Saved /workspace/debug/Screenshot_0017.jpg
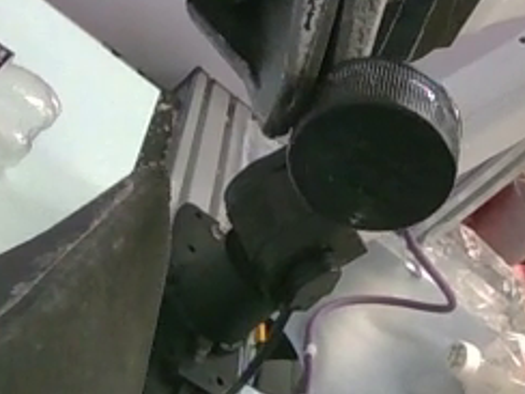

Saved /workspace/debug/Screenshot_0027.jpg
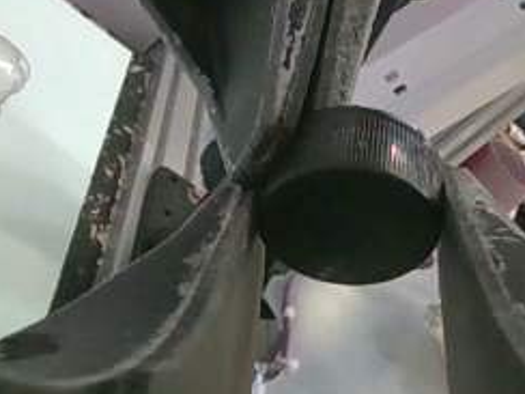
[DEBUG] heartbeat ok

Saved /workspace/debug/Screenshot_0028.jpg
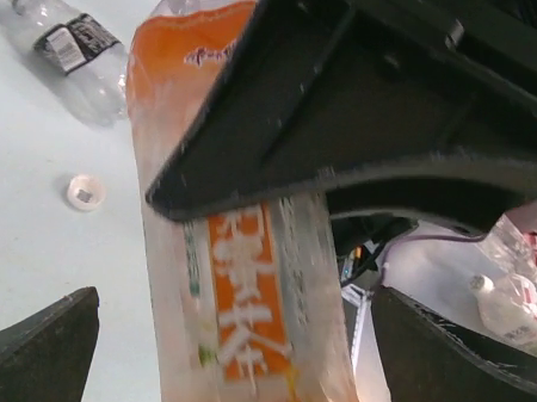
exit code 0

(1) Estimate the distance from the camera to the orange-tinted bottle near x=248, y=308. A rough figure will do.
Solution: 14 cm
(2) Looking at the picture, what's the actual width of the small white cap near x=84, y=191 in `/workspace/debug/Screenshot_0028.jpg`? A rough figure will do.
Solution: 3 cm
